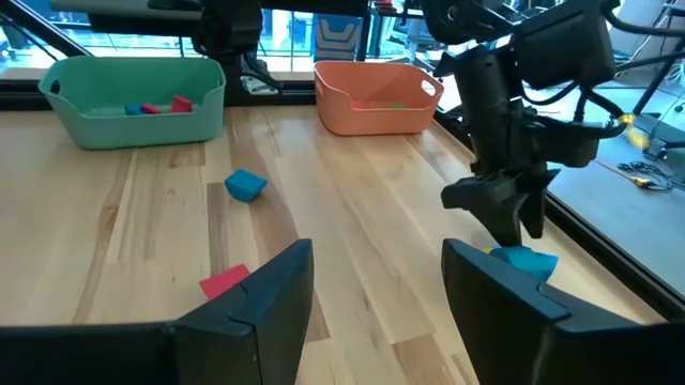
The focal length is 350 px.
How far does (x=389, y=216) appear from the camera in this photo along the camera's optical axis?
0.41 meters

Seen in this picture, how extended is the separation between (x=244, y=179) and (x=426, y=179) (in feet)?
0.80

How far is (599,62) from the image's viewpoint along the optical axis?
271mm

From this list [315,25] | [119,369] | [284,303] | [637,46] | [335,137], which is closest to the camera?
[119,369]

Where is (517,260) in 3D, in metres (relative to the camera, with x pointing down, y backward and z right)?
(0.060, -0.307, 0.148)

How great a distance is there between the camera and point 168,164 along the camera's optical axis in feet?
1.43

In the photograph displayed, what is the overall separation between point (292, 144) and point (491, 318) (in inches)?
18.24

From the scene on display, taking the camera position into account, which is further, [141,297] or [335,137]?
[335,137]

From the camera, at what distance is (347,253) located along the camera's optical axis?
353 millimetres

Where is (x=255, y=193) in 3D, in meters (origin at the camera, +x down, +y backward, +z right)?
(0.000, -0.390, -0.105)

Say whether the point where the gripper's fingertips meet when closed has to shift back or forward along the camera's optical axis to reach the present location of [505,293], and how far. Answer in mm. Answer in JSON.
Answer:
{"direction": "back", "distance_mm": 38}

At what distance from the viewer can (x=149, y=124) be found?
43.7 cm

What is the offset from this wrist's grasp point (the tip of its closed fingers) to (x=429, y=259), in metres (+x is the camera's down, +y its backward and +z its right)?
(0.050, -0.252, 0.072)

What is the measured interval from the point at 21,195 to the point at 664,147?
3.68m

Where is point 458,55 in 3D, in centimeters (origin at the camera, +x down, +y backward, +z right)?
(-13.1, -33.0, 10.4)

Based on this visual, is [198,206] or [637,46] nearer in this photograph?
[198,206]

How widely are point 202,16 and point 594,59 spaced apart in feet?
1.66

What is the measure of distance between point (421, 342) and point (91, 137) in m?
0.44

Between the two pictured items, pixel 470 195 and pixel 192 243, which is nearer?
pixel 470 195

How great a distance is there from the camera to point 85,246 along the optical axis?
31.7 centimetres

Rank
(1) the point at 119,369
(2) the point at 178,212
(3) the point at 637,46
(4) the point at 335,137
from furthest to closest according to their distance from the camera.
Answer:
(3) the point at 637,46, (4) the point at 335,137, (2) the point at 178,212, (1) the point at 119,369

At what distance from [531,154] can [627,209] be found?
90.44 inches

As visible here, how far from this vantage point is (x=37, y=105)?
0.50 meters

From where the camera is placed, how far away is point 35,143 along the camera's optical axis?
17.16 inches

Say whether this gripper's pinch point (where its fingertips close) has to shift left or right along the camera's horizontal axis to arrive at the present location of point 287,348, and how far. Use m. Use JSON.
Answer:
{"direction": "left", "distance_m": 0.024}

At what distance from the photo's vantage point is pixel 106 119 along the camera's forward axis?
412 mm

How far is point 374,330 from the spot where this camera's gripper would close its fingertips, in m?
0.20
